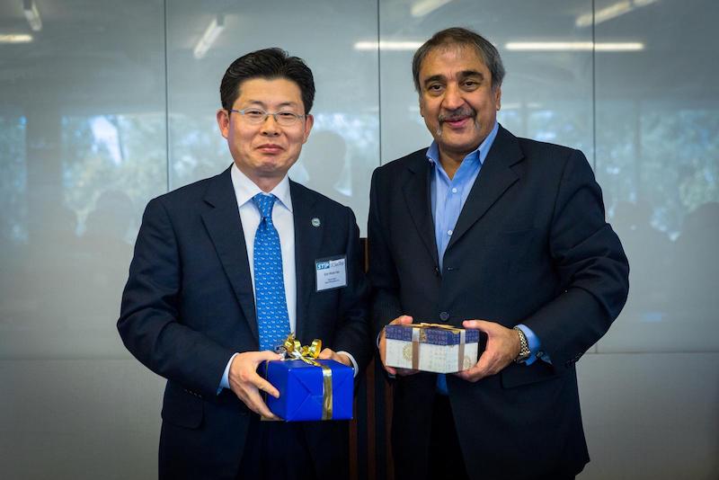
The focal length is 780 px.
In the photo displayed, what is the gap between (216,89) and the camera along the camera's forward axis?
5.25 m

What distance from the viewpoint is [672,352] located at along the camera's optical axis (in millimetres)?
5332

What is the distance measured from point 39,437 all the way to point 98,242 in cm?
132

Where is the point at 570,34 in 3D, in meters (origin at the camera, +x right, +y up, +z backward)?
(1.44, 1.40, -5.34)

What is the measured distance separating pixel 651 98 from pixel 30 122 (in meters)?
4.18

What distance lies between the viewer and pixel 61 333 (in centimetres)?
522

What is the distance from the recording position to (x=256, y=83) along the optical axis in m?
2.32

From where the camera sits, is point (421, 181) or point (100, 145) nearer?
point (421, 181)

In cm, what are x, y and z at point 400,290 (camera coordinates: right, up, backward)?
(13, -16, -252)

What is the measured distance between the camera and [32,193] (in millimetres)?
5195

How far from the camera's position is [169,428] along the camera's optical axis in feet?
7.56

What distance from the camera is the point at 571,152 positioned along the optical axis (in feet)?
7.69

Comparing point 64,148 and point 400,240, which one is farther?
point 64,148

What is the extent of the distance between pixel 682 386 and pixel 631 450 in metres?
0.56

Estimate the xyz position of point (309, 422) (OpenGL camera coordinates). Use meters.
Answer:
(-0.14, -0.52, -2.26)

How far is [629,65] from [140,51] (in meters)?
3.30

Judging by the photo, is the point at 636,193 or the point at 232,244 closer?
the point at 232,244

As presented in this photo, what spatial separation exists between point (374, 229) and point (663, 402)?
11.3ft

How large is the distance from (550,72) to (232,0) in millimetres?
2209

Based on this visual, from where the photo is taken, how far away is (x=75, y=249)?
5215 mm

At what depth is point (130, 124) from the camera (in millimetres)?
5234
